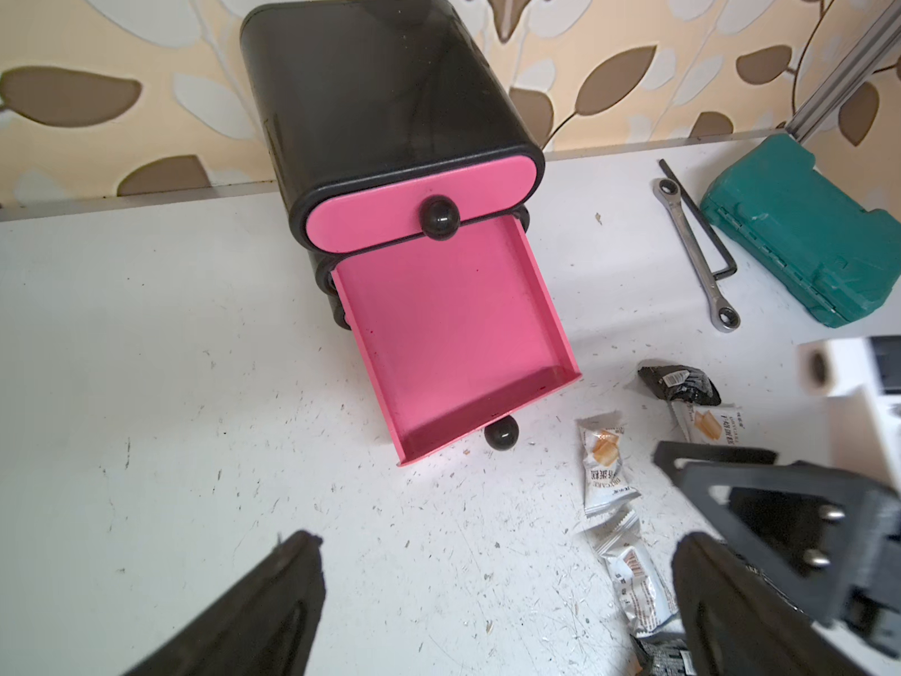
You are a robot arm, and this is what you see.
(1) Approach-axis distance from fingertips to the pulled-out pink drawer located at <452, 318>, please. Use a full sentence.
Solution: Along the gripper's pointing direction, the pulled-out pink drawer located at <452, 318> lies ahead of the fingertips by 25.9 centimeters.
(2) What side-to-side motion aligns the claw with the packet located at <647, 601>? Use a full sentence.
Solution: To line the gripper up with the packet located at <647, 601>, it needs to move 12.3 centimeters right.
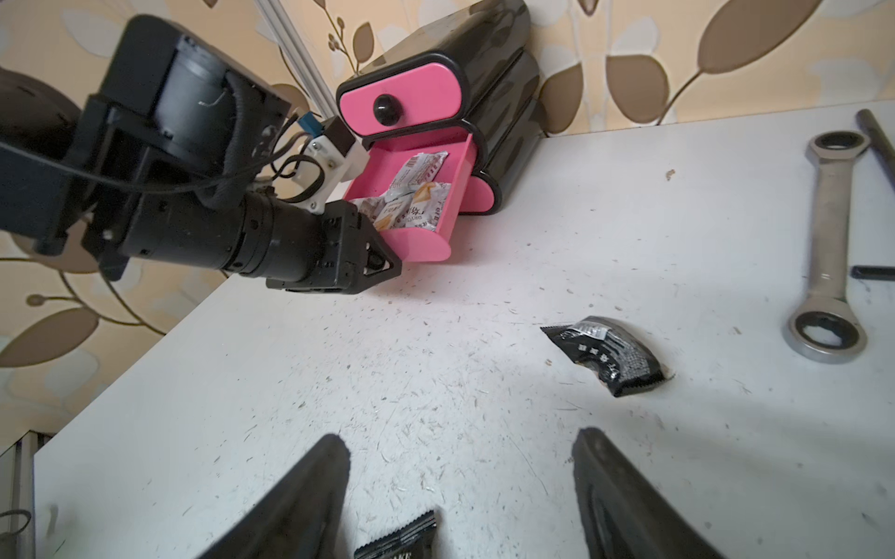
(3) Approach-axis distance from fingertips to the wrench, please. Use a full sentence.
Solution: Along the gripper's pointing direction, the wrench lies ahead of the fingertips by 10.3 centimeters.
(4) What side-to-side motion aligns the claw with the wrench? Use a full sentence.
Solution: To line the gripper up with the wrench, it needs to move 23.6 centimeters right.
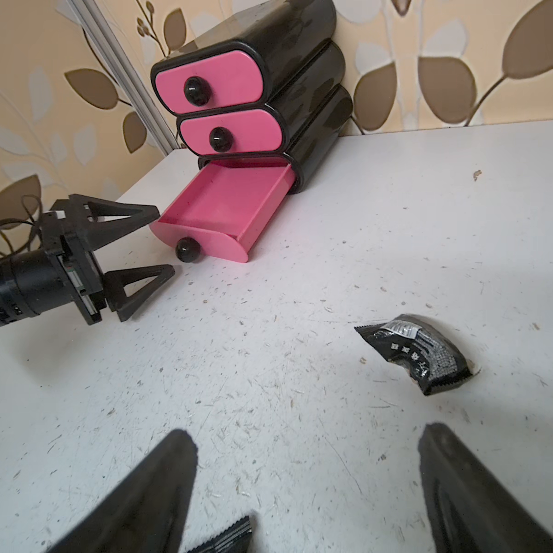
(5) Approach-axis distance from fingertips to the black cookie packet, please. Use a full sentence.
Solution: Along the gripper's pointing direction, the black cookie packet lies ahead of the fingertips by 11.9 centimeters.
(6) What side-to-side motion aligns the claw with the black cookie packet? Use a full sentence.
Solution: To line the gripper up with the black cookie packet, it needs to move 7.5 centimeters right.
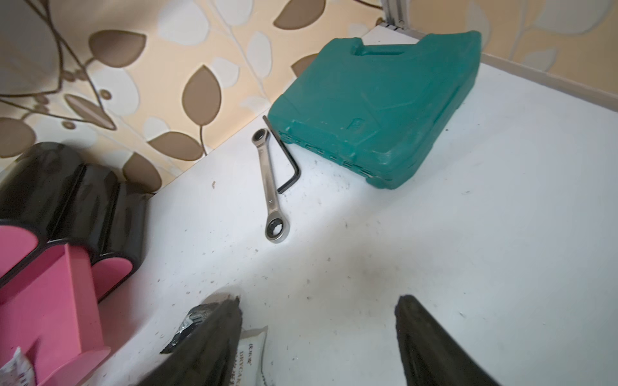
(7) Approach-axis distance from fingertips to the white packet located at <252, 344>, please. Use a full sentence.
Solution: Along the gripper's pointing direction, the white packet located at <252, 344> lies ahead of the fingertips by 7.5 centimeters.
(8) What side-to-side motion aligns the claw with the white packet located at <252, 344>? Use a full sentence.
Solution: To line the gripper up with the white packet located at <252, 344>, it needs to move 6.7 centimeters left.
